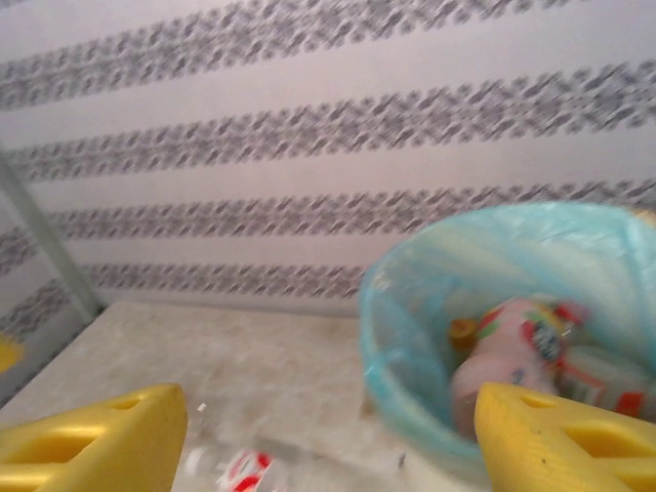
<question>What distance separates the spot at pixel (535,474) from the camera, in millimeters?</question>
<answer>69 millimeters</answer>
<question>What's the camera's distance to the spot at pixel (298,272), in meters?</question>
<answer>0.717 meters</answer>
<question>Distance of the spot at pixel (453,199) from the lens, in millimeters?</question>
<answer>555 millimeters</answer>
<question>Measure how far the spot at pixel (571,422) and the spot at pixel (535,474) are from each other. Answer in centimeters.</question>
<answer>1.1 centimeters</answer>
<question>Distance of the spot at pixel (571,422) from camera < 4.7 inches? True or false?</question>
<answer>true</answer>
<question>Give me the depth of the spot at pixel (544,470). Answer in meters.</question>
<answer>0.066 meters</answer>
